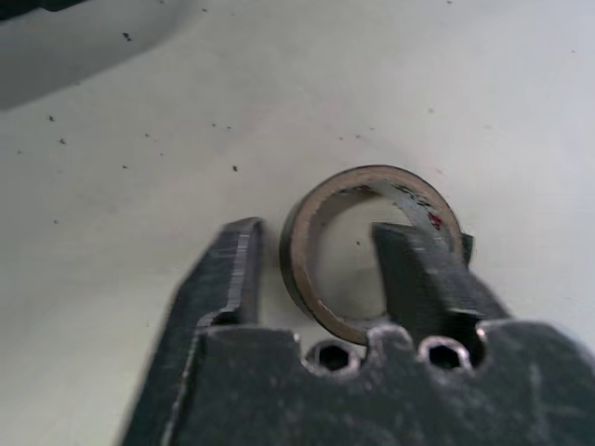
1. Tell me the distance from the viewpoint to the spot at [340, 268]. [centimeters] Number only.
11.2
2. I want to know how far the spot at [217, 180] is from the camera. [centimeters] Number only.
10.9
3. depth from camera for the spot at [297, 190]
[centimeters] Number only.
11.2
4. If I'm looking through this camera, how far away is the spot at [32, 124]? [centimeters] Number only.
10.2
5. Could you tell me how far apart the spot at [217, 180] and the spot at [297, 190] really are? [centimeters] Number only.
2.4
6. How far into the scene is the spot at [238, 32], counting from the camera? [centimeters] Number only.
11.6
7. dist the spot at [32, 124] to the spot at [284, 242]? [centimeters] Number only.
7.9
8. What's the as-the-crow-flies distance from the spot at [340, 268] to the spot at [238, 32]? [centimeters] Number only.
8.1
